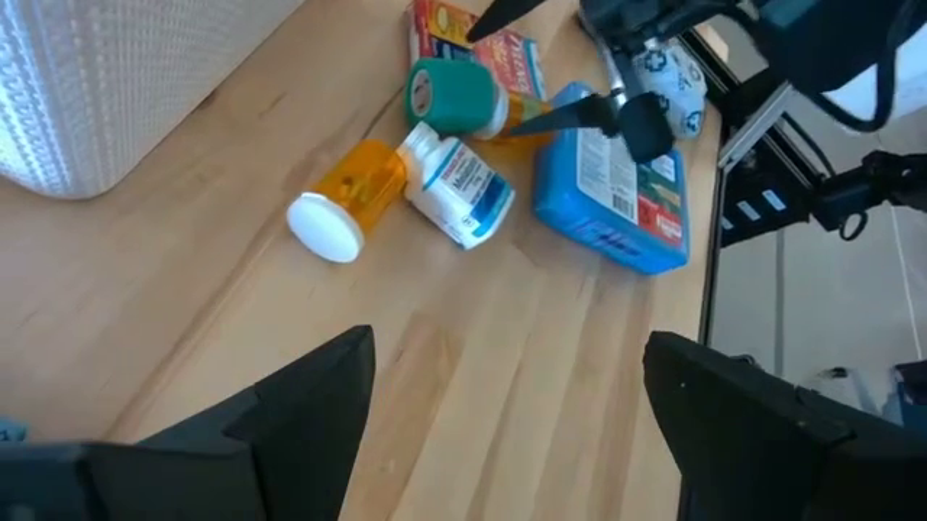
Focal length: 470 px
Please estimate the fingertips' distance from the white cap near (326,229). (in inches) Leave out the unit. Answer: 7.2
